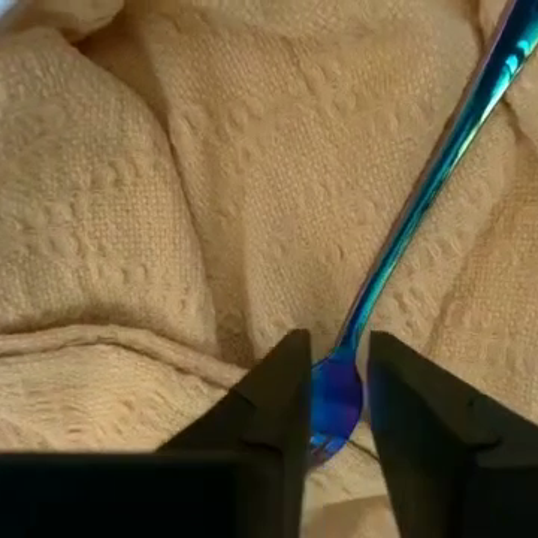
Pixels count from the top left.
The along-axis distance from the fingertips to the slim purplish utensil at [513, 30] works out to 4.4 centimeters.
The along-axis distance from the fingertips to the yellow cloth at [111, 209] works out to 3.6 centimeters.
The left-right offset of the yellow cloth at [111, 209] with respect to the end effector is 6.3 centimeters left.
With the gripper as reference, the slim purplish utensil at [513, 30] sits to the right.
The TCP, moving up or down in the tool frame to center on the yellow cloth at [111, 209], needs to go 2.4 centimeters up.
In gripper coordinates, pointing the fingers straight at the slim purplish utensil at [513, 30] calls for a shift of 4.6 centimeters right and 7.0 centimeters up.
